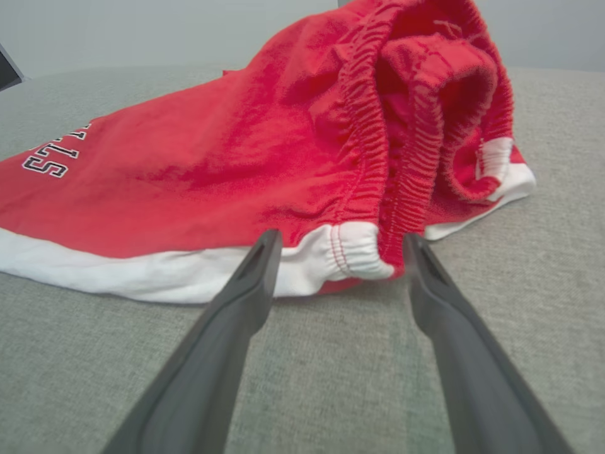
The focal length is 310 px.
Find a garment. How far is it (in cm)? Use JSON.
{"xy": [227, 145], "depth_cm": 16.2}
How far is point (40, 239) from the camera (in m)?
0.167
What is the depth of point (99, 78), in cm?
39.9
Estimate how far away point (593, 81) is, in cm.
27.1
